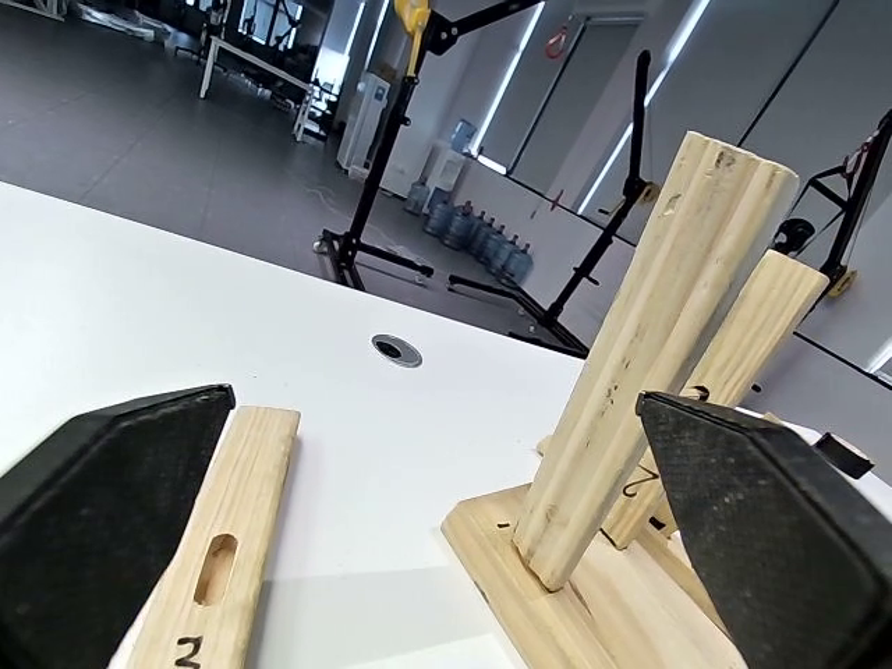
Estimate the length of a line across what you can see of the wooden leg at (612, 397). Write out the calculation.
Physical size ≈ 20.9 cm
Endpoints: (524, 556), (748, 154)
Size in pixels = sqrt((748 - 524)^2 + (556 - 154)^2) = 460 px
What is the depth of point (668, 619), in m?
0.26
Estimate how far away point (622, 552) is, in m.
0.30
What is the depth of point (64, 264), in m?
0.32
